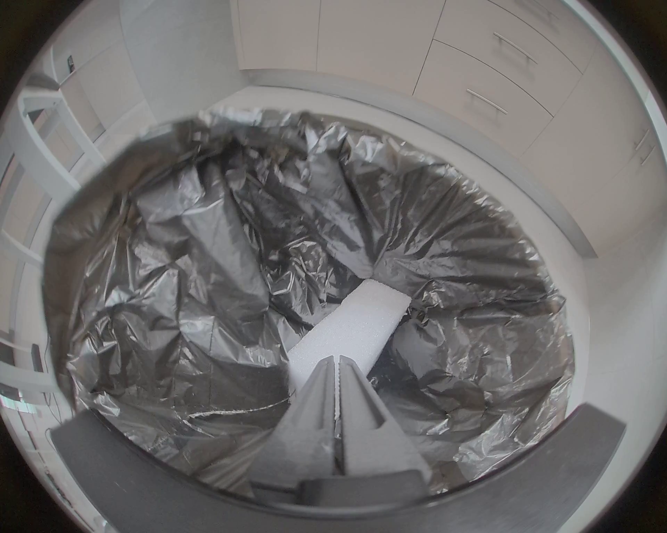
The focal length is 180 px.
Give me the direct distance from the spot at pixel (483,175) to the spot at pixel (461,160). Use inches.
3.9 in.
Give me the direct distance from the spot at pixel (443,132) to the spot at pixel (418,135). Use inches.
5.5 in.
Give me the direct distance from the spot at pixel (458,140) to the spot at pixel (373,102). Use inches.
14.6 in.
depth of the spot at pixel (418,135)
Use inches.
20.5 in.
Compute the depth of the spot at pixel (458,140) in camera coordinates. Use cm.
52.9 cm.
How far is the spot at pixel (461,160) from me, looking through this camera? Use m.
0.501 m.
